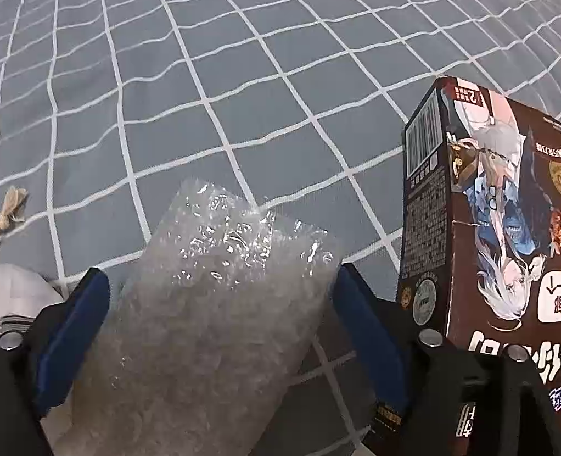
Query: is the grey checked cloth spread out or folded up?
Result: it's spread out.
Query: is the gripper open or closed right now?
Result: it's open, with its fingers apart.
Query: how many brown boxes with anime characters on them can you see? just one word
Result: one
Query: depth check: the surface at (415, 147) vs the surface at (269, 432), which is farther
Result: the surface at (415, 147)
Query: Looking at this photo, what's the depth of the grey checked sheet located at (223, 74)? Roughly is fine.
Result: ~183 mm
